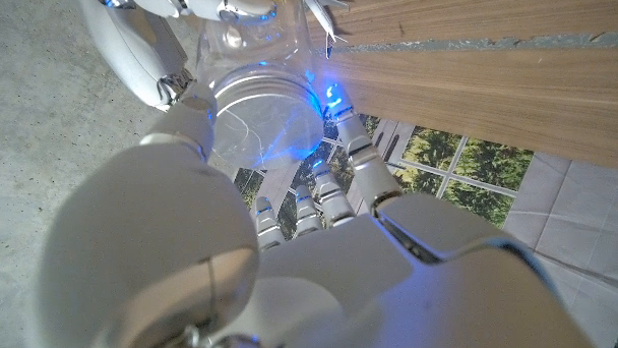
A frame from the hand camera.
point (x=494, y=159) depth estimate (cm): 47.6
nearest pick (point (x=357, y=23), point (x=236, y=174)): point (x=357, y=23)
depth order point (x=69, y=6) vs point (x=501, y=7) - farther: point (x=69, y=6)
